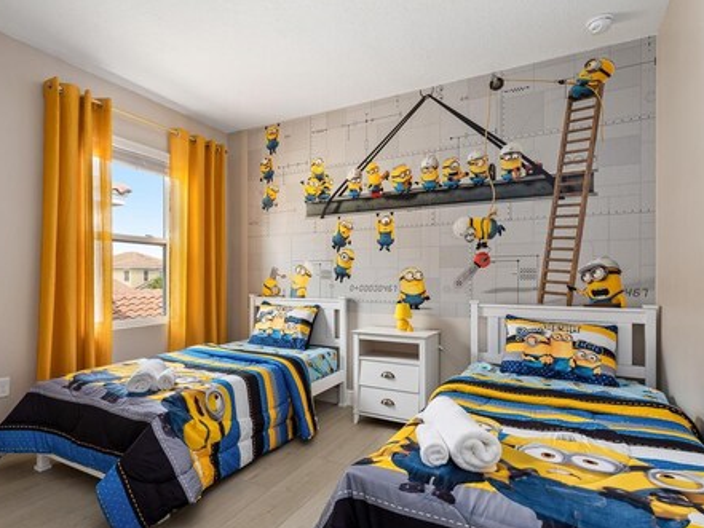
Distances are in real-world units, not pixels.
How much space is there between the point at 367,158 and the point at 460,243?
1.03 meters

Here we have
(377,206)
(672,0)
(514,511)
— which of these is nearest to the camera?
(514,511)

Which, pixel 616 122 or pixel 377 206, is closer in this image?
pixel 616 122

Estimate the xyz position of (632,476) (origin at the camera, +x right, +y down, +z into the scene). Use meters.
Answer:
(0.78, 0.60, 1.23)

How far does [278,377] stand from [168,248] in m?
1.70

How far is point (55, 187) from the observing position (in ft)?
8.22

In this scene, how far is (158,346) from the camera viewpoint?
3.32 metres

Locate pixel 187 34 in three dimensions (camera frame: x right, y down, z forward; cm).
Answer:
(-99, -136, 248)

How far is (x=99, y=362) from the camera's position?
9.00 feet

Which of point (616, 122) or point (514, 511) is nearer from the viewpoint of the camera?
point (514, 511)

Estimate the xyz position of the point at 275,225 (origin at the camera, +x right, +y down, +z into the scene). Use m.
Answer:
(-0.73, -0.35, 3.86)

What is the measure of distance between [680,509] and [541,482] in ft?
0.95

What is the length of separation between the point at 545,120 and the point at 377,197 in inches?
48.6

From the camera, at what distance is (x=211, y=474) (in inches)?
74.5

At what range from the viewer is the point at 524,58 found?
115 inches

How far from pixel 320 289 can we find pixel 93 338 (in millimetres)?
1777

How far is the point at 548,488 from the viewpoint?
112 centimetres

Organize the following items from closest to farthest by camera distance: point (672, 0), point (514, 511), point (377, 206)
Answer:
point (514, 511), point (672, 0), point (377, 206)

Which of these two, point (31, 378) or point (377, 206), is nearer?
point (31, 378)

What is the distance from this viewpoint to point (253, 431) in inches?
88.0

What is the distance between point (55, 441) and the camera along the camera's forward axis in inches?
74.9

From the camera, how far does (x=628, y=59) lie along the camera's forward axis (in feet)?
9.14

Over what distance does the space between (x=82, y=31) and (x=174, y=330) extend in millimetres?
2189
